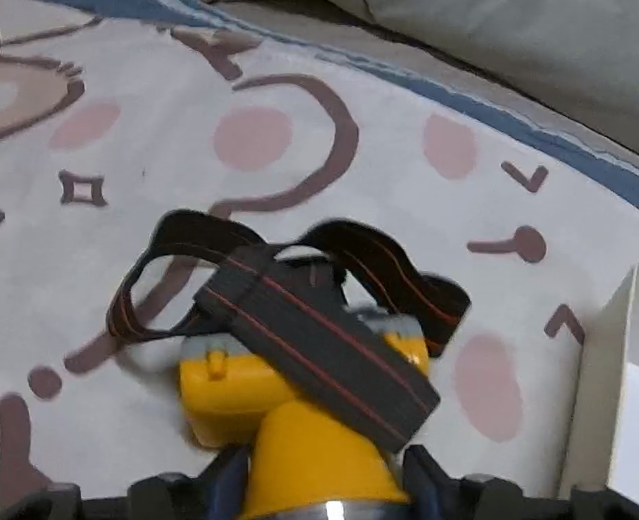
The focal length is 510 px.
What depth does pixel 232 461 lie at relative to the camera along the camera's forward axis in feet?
0.370

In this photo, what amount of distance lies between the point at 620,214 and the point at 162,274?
0.230m

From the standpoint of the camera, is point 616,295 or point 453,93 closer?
point 616,295

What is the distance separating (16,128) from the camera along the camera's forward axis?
10.63 inches

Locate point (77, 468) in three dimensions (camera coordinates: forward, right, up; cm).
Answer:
(14.2, -7.9, -6.4)

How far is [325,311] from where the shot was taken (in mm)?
137

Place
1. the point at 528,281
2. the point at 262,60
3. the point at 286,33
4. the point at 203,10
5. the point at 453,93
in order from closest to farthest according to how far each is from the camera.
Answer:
1. the point at 528,281
2. the point at 262,60
3. the point at 453,93
4. the point at 203,10
5. the point at 286,33

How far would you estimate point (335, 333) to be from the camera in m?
0.135

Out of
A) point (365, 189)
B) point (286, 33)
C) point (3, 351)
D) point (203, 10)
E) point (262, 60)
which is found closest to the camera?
point (3, 351)

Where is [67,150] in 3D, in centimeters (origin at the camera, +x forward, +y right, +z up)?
(25.7, -13.9, 6.4)

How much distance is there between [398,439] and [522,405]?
0.258ft

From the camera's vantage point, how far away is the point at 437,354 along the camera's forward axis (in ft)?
0.539

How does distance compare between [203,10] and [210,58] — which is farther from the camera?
[203,10]

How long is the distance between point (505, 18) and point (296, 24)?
0.193m

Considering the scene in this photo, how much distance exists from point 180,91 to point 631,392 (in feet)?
0.953

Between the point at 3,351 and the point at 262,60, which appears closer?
the point at 3,351

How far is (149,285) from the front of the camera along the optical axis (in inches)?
7.91

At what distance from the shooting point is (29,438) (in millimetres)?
144

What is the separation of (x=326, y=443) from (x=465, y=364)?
95mm

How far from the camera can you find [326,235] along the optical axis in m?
0.153

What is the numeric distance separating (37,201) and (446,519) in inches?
9.28

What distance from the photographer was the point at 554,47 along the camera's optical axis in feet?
1.200

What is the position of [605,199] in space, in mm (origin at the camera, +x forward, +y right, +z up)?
(244, 153, 37)
